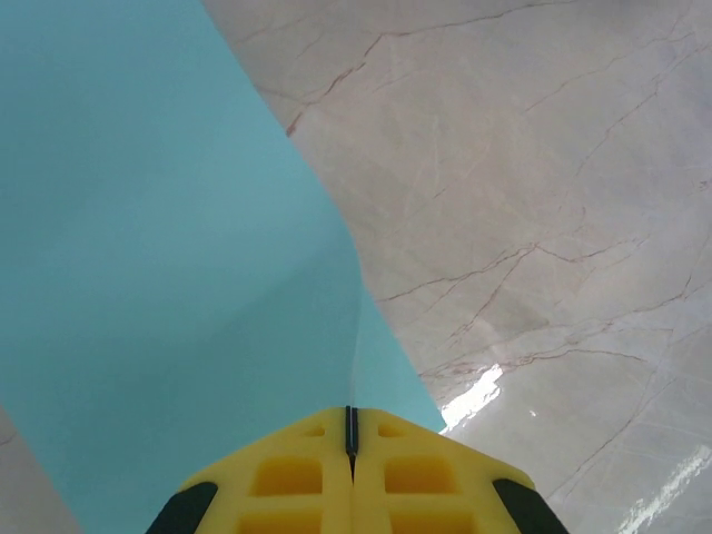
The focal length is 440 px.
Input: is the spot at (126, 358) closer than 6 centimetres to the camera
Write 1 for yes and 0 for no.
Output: 0
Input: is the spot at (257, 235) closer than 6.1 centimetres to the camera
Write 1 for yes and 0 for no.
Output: 0
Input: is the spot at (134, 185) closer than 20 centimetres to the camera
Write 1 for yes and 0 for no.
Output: 1
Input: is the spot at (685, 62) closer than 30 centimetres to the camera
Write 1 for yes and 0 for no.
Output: 1
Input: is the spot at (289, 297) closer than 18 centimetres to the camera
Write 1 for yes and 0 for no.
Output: 1
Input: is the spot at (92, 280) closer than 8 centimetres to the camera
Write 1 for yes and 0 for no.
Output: 0
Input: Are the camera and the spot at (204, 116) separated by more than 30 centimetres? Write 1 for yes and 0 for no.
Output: 0
